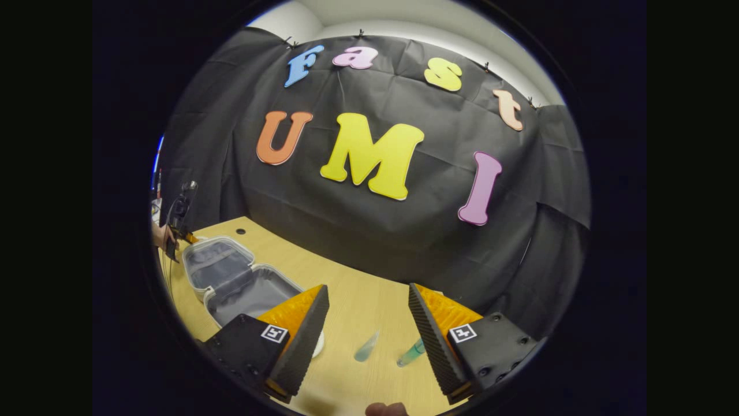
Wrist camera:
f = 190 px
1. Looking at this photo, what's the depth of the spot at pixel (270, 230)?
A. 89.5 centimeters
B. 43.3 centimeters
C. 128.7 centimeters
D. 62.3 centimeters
A
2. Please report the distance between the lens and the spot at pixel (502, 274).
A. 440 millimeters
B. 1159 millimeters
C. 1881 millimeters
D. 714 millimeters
D
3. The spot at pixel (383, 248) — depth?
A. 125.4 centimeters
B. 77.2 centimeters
B
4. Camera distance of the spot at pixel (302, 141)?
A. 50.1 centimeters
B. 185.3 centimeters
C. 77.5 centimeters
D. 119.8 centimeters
C
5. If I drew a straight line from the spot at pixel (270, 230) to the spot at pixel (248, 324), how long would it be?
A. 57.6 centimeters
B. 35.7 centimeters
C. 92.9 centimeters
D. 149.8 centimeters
C
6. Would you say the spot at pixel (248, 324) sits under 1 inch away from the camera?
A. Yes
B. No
B
